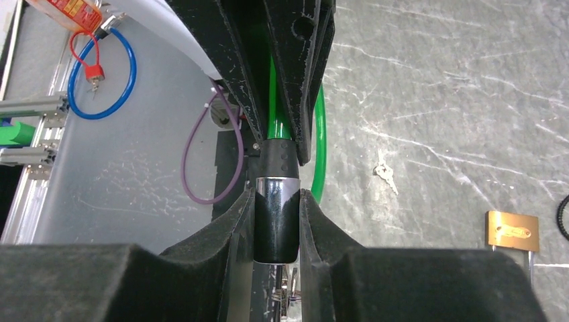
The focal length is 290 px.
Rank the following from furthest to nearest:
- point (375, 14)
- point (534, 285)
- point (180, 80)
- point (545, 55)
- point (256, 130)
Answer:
1. point (180, 80)
2. point (375, 14)
3. point (545, 55)
4. point (534, 285)
5. point (256, 130)

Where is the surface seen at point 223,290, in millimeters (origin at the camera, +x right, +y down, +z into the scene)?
(-14, 28, 63)

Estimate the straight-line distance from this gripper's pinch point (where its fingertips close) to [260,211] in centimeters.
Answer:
1.8

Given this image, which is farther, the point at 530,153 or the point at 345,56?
the point at 345,56

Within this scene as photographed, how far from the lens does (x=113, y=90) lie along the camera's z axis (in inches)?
24.45

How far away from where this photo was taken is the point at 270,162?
137 millimetres

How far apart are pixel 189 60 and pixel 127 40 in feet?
0.558

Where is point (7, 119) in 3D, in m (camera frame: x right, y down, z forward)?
(-0.682, -0.098, 0.697)

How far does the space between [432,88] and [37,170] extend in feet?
2.622

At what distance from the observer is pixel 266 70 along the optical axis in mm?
139

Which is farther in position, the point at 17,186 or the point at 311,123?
the point at 17,186

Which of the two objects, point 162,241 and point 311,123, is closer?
point 311,123

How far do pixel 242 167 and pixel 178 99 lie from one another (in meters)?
0.208

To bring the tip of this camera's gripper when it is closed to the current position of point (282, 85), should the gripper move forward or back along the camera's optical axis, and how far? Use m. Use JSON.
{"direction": "back", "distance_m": 0.025}

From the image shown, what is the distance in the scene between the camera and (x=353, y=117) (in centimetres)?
48.5

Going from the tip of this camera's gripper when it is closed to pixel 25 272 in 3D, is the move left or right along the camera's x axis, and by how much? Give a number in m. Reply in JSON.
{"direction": "left", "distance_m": 0.023}

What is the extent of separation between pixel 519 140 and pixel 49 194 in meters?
0.849

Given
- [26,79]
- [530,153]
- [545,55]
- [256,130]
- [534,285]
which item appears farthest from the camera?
[26,79]

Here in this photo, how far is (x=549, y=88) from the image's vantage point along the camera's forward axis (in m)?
0.426

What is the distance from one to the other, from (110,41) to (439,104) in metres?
0.709

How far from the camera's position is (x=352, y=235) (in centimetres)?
43.3

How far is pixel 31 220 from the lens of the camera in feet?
1.915

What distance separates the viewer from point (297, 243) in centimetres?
13.3

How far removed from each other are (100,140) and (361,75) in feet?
1.746

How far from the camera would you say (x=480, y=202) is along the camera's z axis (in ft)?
1.333

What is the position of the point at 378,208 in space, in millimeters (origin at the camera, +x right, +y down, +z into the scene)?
(132, 74, 436)

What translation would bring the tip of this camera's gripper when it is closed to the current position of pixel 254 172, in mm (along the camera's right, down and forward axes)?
(-54, 2, 344)
